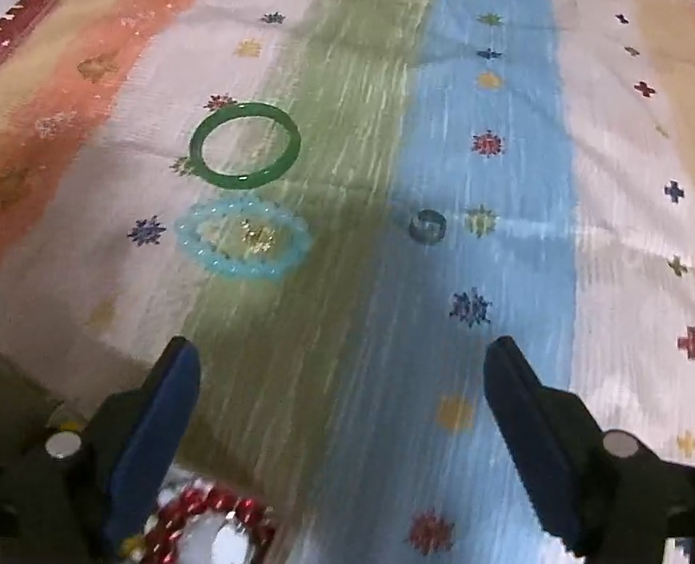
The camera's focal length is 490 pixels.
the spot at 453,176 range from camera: 295 mm
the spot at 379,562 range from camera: 195 mm
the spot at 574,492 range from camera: 72 mm
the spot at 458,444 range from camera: 222 mm
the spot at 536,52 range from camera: 354 mm
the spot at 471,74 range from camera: 339 mm
